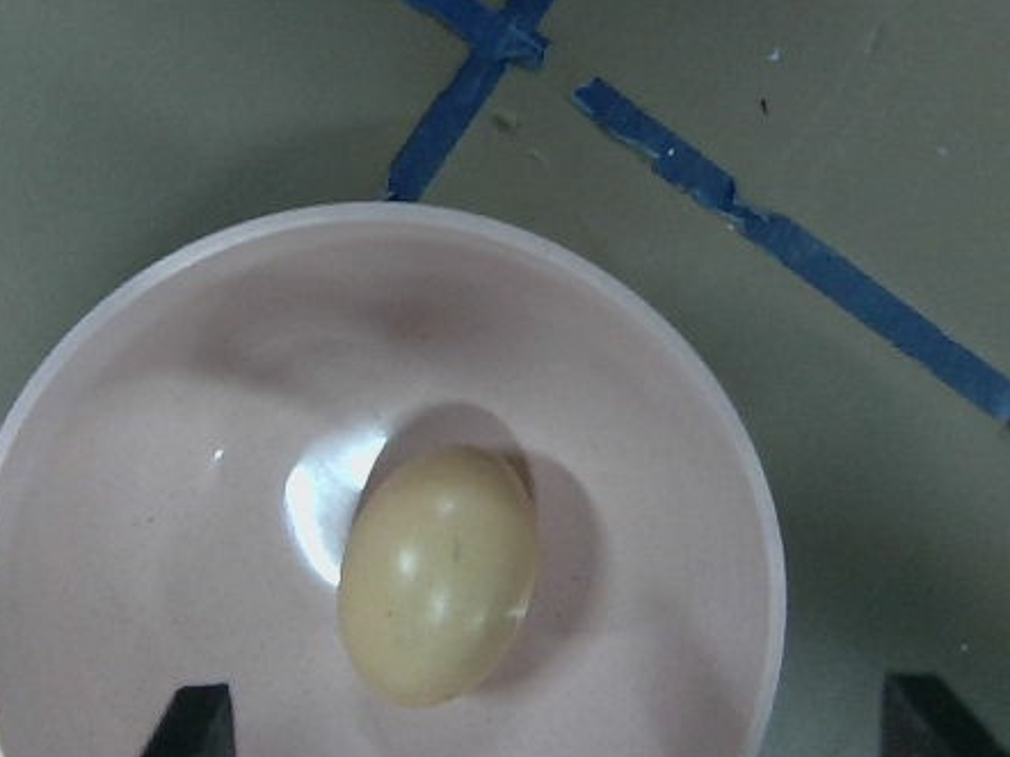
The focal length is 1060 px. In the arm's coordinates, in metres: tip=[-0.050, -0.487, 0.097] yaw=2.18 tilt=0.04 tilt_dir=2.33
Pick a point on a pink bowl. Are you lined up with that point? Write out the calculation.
Pink bowl: pixel (179, 467)
Spot straight below the gripper: (517, 576)
Gap right in the image ~ -0.073 m
Gap up in the image ~ 0.021 m
Image right, in the arm's axes = (cos(yaw), sin(yaw)) = (cos(2.18), sin(2.18)) = (-0.572, 0.820)
Image up, in the arm's axes = (-sin(yaw), cos(yaw)) = (-0.820, -0.572)
Move = gap right * image right + gap up * image up = -0.073 * (-0.572, 0.820) + 0.021 * (-0.820, -0.572) = (0.025, -0.072) m
New position = tip + move = (-0.050, -0.487) + (0.025, -0.072) = (-0.025, -0.559) m
Distance to move = sqrt(0.025**2 + (-0.072)**2) = 0.076 m
Lined up (within 0.02 m)? 0.076 >= 0.02, so no
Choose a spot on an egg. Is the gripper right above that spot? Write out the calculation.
Egg: pixel (439, 570)
Spot straight below the gripper: (517, 576)
Gap right in the image ~ -0.016 m
Gap up in the image ~ 0.003 m
Image right, in the arm's axes = (cos(yaw), sin(yaw)) = (cos(2.18), sin(2.18)) = (-0.572, 0.820)
Image up, in the arm's axes = (-sin(yaw), cos(yaw)) = (-0.820, -0.572)
Move = gap right * image right + gap up * image up = -0.016 * (-0.572, 0.820) + 0.003 * (-0.820, -0.572) = (0.007, -0.015) m
New position = tip + move = (-0.050, -0.487) + (0.007, -0.015) = (-0.043, -0.502) m
Distance to move = sqrt(0.007**2 + (-0.015)**2) = 0.017 m
Lined up (within 0.02 m)? 0.017 < 0.02, so yes
